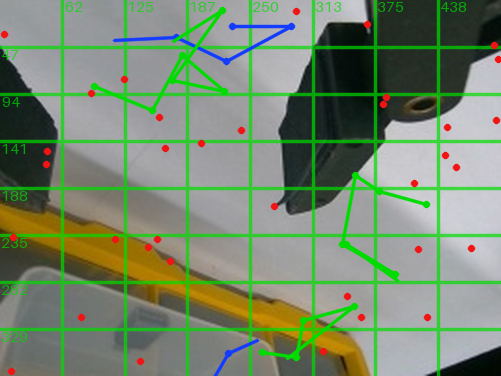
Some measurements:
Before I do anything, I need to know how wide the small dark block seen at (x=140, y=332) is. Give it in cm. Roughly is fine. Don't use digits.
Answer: two centimetres
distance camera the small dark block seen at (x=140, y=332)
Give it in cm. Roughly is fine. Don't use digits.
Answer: fifteen centimetres
